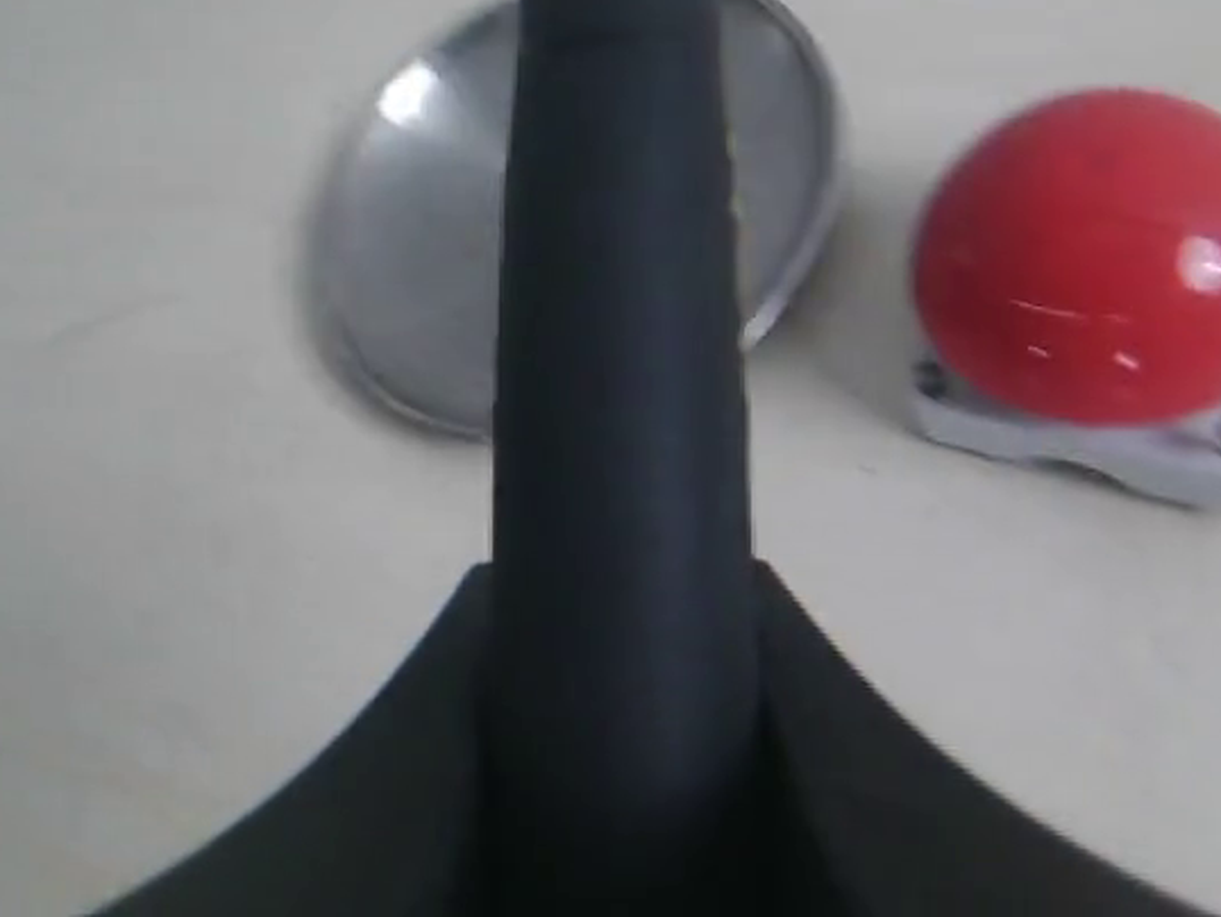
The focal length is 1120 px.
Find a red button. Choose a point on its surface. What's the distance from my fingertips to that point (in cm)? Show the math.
Where the fingertips would meet: at (621, 642), depth ≈ 12.0 cm
Red button: at (1117, 257), depth ≈ 25.5 cm
Ahead = object depth - fingertip depth = 25.5 - 12.0 = 13.5 cm
Right of the fingertips ≈ 11.4 cm
Down from the fingertips ≈ -5.0 cm
Total distance = sqrt(ahead^2 + right^2 + down^2) = sqrt(13.5^2 + 11.4^2 + (-5.0)^2) = 18.4 cm
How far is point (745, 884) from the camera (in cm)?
6.3
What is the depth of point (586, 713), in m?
0.079
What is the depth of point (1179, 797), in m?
0.250
